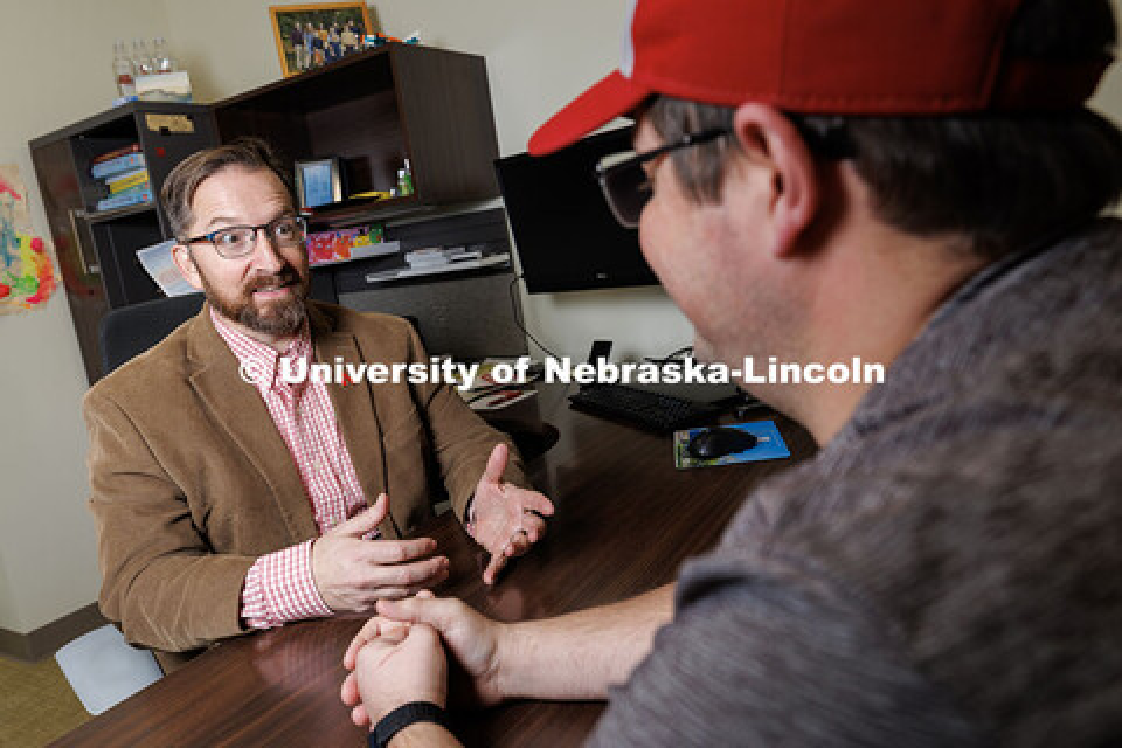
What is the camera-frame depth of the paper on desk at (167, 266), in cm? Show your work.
Edges: (154, 244), (179, 296)
Actual span parallel to the image plane ≈ 17.7 cm
Apparent span = √((179 − 154)² + (296 − 244)²) = 58 px
Focal length ≈ 770 px
Depth = focal length × actual span / apparent span = 770 × 17.7 / 58 = 235.0 cm
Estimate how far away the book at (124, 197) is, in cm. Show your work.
Edges: (97, 204), (152, 194)
Actual span parallel to the image plane ≈ 21.0 cm
Apparent span = √((152 − 97)² + (204 − 194)²) = 56 px
Depth = focal length × actual span / apparent span = 770 × 21.0 / 56 = 288.8 cm
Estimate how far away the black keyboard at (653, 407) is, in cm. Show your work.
Edges: (575, 392), (706, 425)
Actual span parallel to the image plane ≈ 31.4 cm
Apparent span = √((706 − 575)² + (425 − 392)²) = 135 px
Depth = focal length × actual span / apparent span = 770 × 31.4 / 135 = 179.1 cm
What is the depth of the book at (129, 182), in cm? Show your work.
Edges: (107, 187), (147, 173)
Actual span parallel to the image plane ≈ 15.8 cm
Apparent span = √((147 − 107)² + (187 − 173)²) = 42 px
Depth = focal length × actual span / apparent span = 770 × 15.8 / 42 = 289.7 cm
